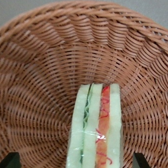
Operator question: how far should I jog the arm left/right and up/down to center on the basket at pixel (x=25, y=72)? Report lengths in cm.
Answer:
left: 7.3cm, up: 6.6cm
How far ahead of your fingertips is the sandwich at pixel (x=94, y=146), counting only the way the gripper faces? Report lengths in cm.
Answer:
approx. 2.1cm
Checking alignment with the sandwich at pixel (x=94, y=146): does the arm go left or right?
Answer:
right
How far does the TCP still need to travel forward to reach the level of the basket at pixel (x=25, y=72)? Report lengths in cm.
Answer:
approx. 10.0cm
